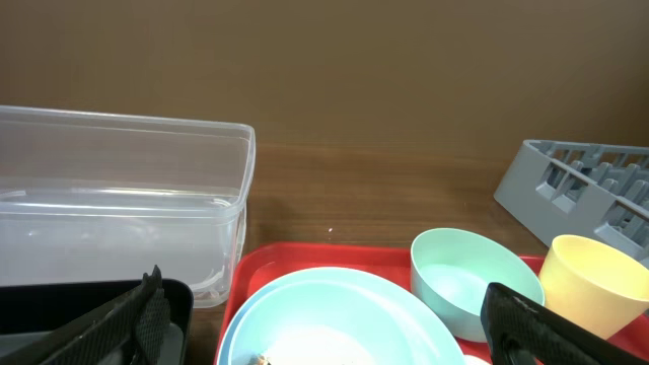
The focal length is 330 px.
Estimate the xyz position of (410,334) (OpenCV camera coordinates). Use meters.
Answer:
(0.075, 0.132, 0.289)

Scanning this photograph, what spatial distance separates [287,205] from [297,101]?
0.719 ft

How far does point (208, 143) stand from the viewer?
0.387 metres

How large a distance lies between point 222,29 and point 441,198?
42.9 cm

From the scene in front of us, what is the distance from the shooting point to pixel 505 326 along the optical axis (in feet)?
0.272

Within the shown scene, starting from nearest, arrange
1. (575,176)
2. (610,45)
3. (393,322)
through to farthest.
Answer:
(393,322), (575,176), (610,45)

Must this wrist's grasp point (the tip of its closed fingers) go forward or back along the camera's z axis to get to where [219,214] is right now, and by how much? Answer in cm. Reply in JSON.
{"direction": "forward", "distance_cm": 14.2}

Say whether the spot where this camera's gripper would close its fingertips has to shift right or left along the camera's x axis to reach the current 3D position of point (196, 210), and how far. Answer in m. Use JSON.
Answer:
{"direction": "left", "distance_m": 0.092}

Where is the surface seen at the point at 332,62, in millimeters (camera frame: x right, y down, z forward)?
(12, -204, 551)

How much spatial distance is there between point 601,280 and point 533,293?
63 millimetres

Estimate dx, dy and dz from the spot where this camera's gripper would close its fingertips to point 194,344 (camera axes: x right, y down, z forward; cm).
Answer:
(-10.3, 9.3, 16.3)

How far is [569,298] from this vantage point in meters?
0.270

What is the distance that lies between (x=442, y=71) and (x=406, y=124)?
0.111 metres

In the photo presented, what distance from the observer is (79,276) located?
0.970ft

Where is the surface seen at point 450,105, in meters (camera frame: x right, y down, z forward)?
(0.236, -0.146, 0.616)

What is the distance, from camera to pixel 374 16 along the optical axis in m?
0.523

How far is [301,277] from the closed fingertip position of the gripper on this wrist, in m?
0.227

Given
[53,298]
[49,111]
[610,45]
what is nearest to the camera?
[53,298]

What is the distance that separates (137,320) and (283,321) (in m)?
0.219

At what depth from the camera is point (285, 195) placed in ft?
1.526

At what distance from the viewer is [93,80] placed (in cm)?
52.1

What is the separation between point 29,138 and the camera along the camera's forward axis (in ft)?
1.201

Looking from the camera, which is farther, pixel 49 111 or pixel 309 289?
pixel 49 111

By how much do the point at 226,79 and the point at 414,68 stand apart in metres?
0.321

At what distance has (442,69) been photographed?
22.84 inches

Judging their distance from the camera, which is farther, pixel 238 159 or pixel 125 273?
pixel 238 159

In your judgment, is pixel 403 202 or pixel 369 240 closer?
pixel 369 240
